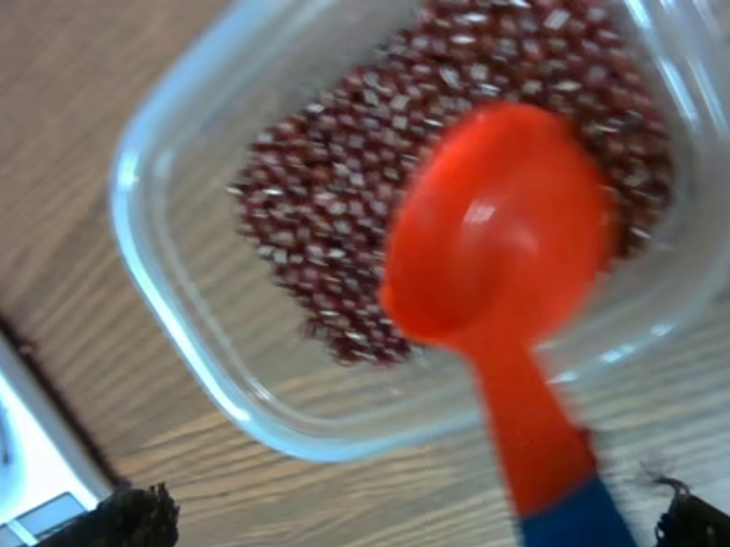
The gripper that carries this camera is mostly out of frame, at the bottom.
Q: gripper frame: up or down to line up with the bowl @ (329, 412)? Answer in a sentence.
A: You'd move down.
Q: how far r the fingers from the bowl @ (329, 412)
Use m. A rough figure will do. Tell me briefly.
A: Roughly 0.17 m.
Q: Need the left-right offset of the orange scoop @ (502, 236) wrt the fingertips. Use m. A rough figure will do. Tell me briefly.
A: Around 0.02 m to the right.
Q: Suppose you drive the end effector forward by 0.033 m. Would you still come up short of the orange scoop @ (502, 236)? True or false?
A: true
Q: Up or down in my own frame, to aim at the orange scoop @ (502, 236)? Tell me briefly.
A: Up, toward the orange scoop @ (502, 236).
